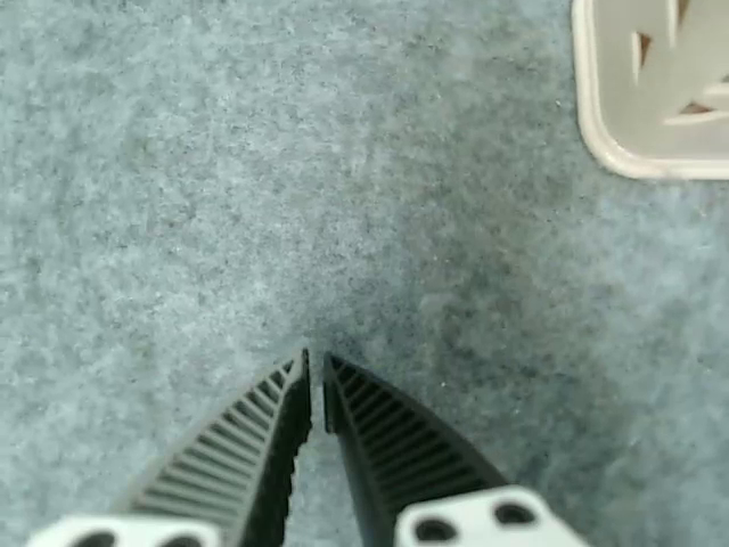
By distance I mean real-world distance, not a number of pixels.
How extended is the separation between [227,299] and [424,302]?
0.05 m

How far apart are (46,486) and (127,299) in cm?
4.7

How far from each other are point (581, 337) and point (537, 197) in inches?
1.45

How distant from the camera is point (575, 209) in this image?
132 millimetres

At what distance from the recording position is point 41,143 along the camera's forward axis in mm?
133

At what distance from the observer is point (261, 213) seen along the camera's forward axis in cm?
13.1

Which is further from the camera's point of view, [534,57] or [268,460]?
[534,57]

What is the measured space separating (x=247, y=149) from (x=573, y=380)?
100mm

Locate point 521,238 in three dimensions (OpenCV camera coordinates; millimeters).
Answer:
(40, -9, 131)

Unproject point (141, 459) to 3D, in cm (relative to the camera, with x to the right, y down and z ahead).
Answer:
(-5.2, 4.4, 12.2)

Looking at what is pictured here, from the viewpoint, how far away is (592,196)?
5.22 inches

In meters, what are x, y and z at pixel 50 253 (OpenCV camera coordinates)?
(-0.078, -0.005, 0.129)

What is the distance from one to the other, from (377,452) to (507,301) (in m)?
0.06

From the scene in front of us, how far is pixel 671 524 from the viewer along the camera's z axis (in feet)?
0.40

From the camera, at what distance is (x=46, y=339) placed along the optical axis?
0.414ft

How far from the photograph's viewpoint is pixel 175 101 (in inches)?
5.33

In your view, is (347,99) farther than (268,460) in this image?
Yes

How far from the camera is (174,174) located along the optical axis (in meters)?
0.13

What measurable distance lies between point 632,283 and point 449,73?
7.2 cm

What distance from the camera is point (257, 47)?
0.453 feet
